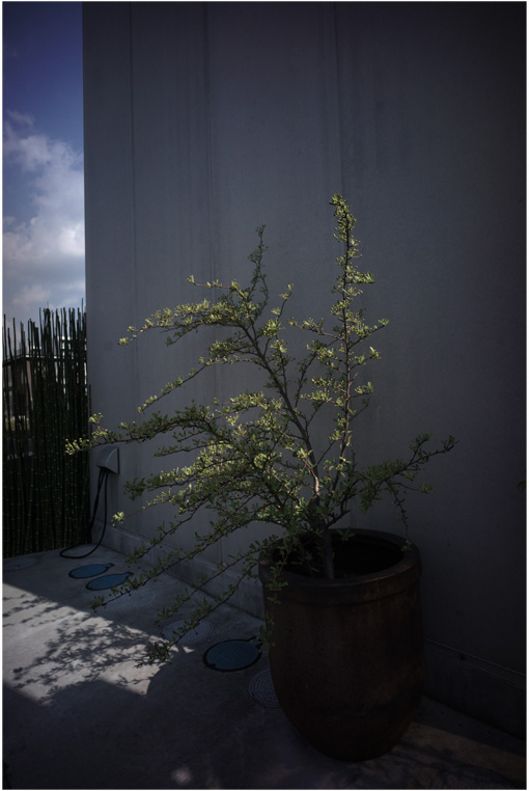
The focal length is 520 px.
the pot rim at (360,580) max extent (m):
0.43
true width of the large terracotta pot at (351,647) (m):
0.40
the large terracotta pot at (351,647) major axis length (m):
0.60
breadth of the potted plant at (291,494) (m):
1.14
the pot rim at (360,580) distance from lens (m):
1.36
